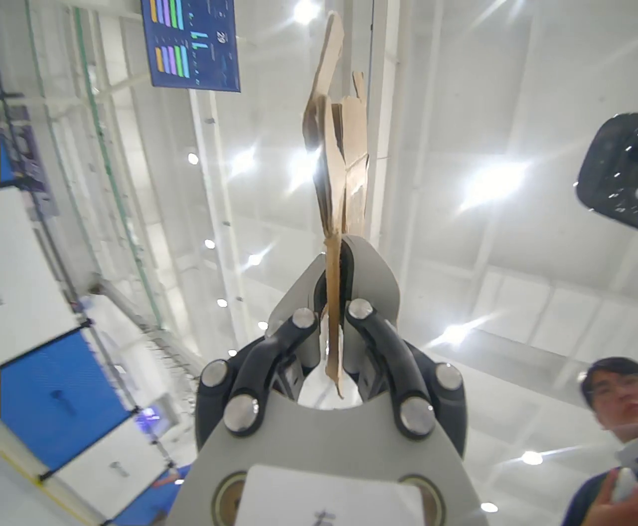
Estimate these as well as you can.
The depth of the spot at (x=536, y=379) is 3.78 m.
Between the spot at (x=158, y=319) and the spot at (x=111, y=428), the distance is 3.50 m.
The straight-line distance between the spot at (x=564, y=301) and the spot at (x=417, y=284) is 2.24 m.
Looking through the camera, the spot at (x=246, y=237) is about 4.92 m away.
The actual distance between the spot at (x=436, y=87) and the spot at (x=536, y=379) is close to 4.93 m.
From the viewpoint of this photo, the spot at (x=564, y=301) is 3.58 m away.
